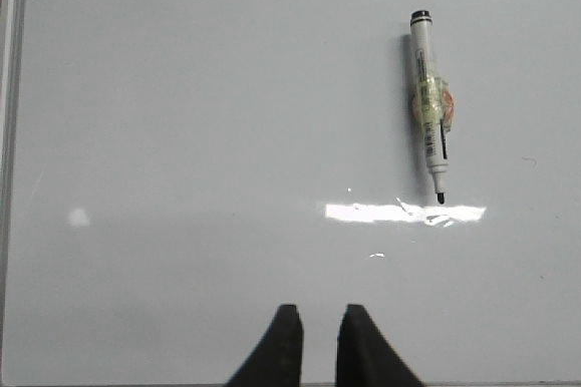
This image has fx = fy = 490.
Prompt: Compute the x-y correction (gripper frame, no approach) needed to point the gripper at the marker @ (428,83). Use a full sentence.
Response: It's 77 mm to the right and 27 mm up in the gripper's frame.

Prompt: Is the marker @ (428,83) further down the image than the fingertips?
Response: No.

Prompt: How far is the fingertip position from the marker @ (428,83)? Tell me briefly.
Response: Around 260 mm, I'd say.

